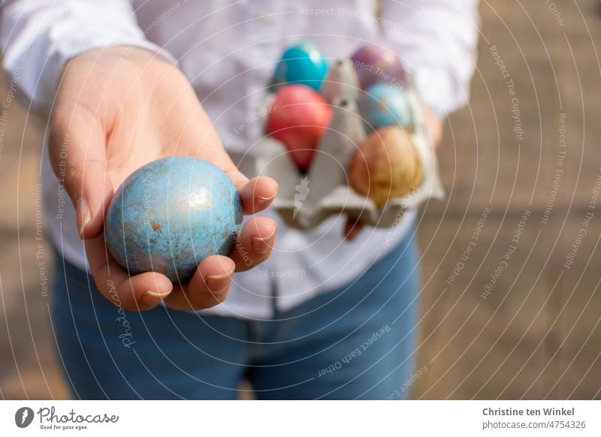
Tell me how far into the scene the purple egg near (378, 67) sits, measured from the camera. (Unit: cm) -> 58.3 cm.
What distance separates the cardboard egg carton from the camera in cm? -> 54.7 cm.
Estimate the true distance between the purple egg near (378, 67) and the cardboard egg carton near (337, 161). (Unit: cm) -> 7.5 cm.
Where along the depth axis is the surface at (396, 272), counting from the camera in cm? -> 57.8 cm.
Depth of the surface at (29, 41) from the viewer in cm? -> 52.6 cm.
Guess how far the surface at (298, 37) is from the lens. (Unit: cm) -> 57.8 cm.
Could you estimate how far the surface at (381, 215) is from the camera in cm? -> 54.4 cm.
